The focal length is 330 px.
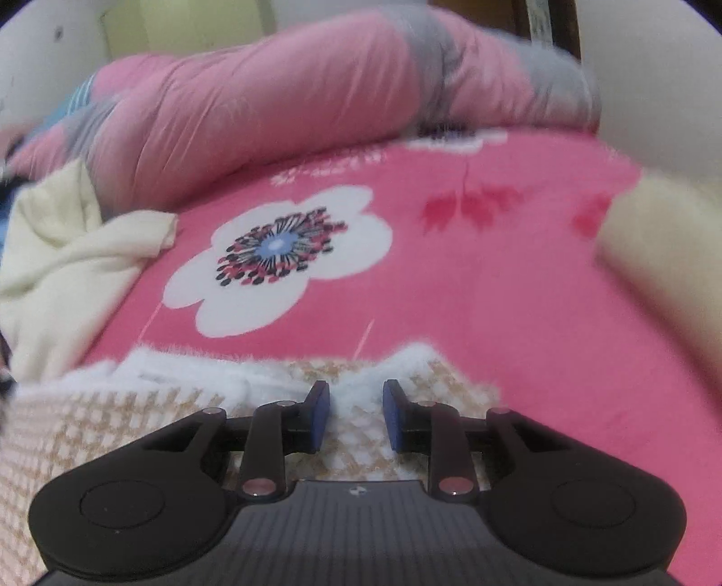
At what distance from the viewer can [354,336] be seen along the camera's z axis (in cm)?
23.1

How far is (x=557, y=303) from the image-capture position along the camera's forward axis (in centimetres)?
21.6

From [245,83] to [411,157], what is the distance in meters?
0.277

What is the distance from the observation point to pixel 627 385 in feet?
0.497

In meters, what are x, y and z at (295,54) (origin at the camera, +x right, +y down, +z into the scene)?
(-0.094, -0.387, 0.396)

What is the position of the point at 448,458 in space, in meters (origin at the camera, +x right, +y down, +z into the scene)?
(0.019, 0.032, 0.065)

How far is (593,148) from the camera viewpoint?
1.529ft

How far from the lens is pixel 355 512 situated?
0.051m

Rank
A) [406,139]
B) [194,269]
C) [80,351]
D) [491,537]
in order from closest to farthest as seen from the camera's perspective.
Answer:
[491,537] < [80,351] < [194,269] < [406,139]

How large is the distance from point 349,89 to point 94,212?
44.8cm

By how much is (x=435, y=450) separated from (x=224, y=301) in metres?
0.262

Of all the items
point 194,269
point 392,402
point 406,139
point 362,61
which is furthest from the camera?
point 406,139

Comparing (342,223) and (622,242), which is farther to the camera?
(342,223)

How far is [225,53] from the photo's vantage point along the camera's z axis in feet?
1.380

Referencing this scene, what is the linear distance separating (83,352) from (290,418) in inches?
12.57

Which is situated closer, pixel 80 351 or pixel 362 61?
pixel 80 351

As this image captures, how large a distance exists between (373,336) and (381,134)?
17.48 inches

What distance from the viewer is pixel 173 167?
0.437 m

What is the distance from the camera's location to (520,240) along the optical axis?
280mm

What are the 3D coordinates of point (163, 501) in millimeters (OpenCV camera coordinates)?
(-36, 35, 47)

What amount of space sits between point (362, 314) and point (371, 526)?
200 mm

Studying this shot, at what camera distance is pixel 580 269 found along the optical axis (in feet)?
0.779

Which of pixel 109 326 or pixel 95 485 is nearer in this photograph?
pixel 95 485
